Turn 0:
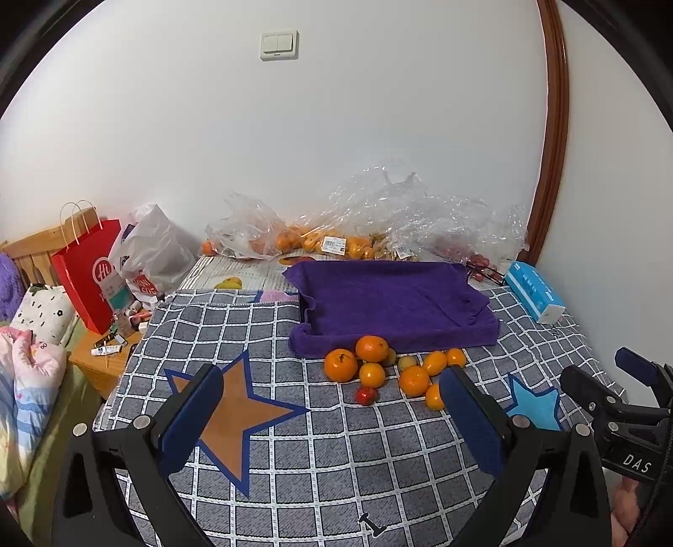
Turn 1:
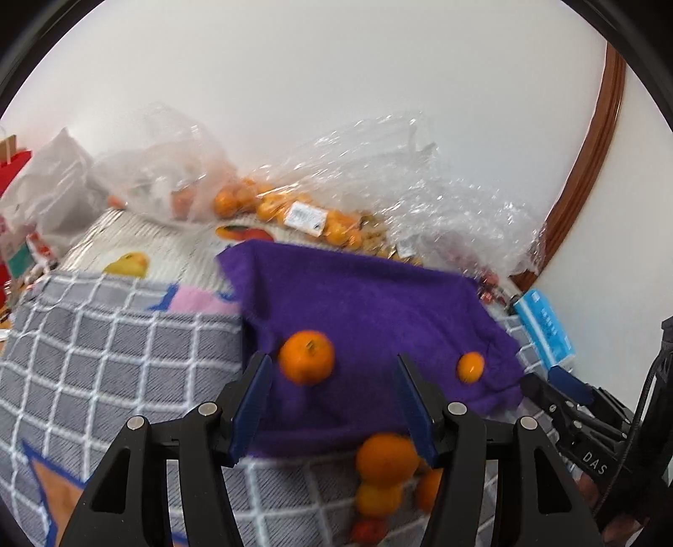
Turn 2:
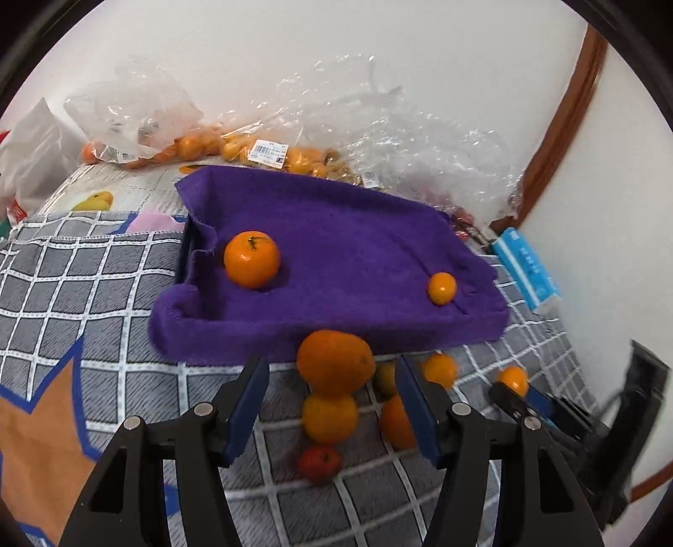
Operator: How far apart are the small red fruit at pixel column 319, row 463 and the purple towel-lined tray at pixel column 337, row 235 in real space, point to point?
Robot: The actual distance between the small red fruit at pixel column 319, row 463 and the purple towel-lined tray at pixel column 337, row 235 is close to 8.8 in.
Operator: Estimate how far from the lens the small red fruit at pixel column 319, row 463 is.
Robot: Seen from the camera, the small red fruit at pixel column 319, row 463 lies at a depth of 4.5 in.
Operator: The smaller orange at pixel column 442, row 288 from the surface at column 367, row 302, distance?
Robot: The segment joining the smaller orange at pixel column 442, row 288 and the surface at column 367, row 302 has a length of 3.3 in.
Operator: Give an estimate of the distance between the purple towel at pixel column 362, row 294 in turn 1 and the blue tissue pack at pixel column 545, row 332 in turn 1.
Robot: The purple towel at pixel column 362, row 294 in turn 1 and the blue tissue pack at pixel column 545, row 332 in turn 1 are 14.0 in apart.
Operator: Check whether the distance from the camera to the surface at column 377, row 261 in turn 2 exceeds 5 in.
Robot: yes
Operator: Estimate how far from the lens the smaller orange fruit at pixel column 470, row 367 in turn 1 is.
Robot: From the lens, the smaller orange fruit at pixel column 470, row 367 in turn 1 is about 9.8 in away.
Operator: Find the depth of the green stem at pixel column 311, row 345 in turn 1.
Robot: Along the camera's viewing axis, the green stem at pixel column 311, row 345 in turn 1 is 7.5 in out.
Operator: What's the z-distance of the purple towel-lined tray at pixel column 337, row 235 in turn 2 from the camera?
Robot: The distance from the camera to the purple towel-lined tray at pixel column 337, row 235 in turn 2 is 11.0 in.
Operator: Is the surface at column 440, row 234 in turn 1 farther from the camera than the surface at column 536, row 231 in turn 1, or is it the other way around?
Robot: Of the surface at column 440, row 234 in turn 1 and the surface at column 536, row 231 in turn 1, the one with the larger depth is the surface at column 536, row 231 in turn 1.
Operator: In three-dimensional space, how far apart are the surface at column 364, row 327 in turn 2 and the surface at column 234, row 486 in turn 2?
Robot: The estimated distance from the surface at column 234, row 486 in turn 2 to the surface at column 364, row 327 in turn 2 is 4.9 in.
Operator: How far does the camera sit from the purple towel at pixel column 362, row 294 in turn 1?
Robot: In camera coordinates, the purple towel at pixel column 362, row 294 in turn 1 has a depth of 12.3 in.
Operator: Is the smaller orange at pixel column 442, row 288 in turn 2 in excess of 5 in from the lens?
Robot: yes
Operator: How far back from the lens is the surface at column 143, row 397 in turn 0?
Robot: The picture puts the surface at column 143, row 397 in turn 0 at a depth of 9.9 in.
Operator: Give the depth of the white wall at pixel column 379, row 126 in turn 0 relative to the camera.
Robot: Seen from the camera, the white wall at pixel column 379, row 126 in turn 0 lies at a depth of 20.3 in.
